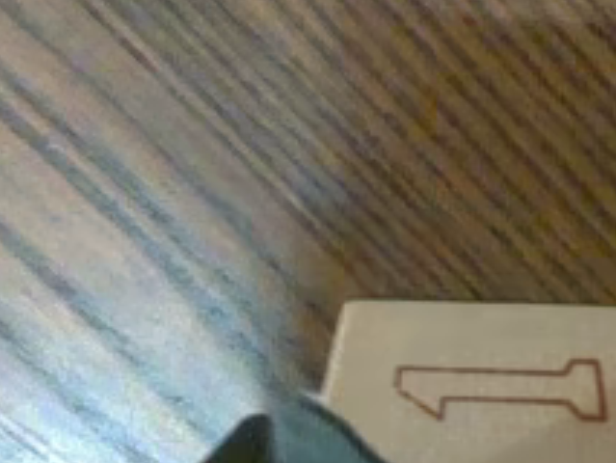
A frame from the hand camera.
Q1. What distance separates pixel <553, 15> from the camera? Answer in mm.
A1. About 76 millimeters.

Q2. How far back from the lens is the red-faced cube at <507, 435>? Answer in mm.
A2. About 79 millimeters.

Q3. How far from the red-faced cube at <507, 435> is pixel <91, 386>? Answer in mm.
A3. About 50 millimeters.

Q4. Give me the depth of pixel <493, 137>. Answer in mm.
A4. About 83 millimeters.

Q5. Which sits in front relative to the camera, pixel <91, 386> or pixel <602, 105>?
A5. Pixel <602, 105>.

